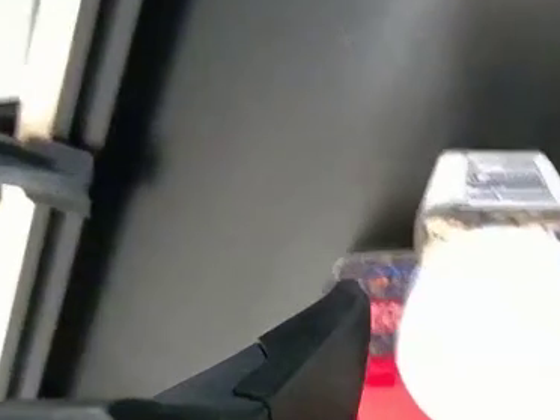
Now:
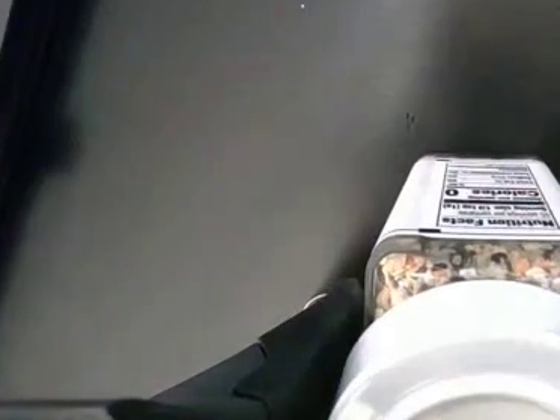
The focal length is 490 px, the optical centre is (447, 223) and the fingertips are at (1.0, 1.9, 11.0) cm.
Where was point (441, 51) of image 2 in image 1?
[457, 60]
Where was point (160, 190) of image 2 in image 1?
[230, 193]
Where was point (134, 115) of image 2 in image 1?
[210, 132]
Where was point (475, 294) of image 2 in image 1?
[497, 237]
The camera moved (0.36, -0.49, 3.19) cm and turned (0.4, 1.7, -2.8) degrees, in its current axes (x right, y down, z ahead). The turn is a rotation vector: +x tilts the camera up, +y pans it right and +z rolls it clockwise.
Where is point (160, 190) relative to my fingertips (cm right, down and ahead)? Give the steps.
In image 1: (230, 193)
Lens distortion: small
Without the rotation = (230, 193) rotated by (-0.4, -1.7, 2.8) degrees = (214, 185)
Disparity in x = 214 − 160 = 54 px
Pixels from centre = 214 − 447 = -233 px
Depth = (focal length × move right − pixels from centre × move ahead) ÷ disparity = (490 × 0.36 − (-233) × 3.19) ÷ 54 = (176.4 − (-743.27)) ÷ 54 = 919.67 ÷ 54 = 17.0 cm
Right of the camera ≈ -10.1 cm
Down from the camera ≈ -1.2 cm
Offset = (right, down, depth) − fingertips = (-10.1, -1.2, 17.0) − (1.0, 1.9, 11.0) = (-11.1, -3.1, 6.0) cm
Is that point where the fingertips would close? no
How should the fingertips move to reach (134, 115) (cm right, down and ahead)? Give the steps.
In image 1: (210, 132)
Lens distortion: small
Without the rotation = (210, 132) rotated by (-0.4, -1.7, 2.8) degrees = (197, 122)
Disparity in x = 197 − 134 = 63 px
Pixels from centre = 197 − 447 = -250 px
Depth = (focal length × move right − pixels from centre × move ahead) ÷ disparity = (490 × 0.36 − (-250) × 3.19) ÷ 63 = (176.4 − (-797.5)) ÷ 63 = 973.9 ÷ 63 = 15.5 cm
Right of the camera = (x − centre x) × depth ÷ focal length = (134 − 447) × 15.5 ÷ 490 = -9.9 cm
Down from the camera = (y − centre y) × depth ÷ focal length = (115 − 223) × 15.5 ÷ 490 = -3.4 cm
Offset = (right, down, depth) − fingertips = (-9.9, -3.4, 15.5) − (1.0, 1.9, 11.0) = (-10.9, -5.3, 4.5) cm
Is that point where the fingertips would close? no
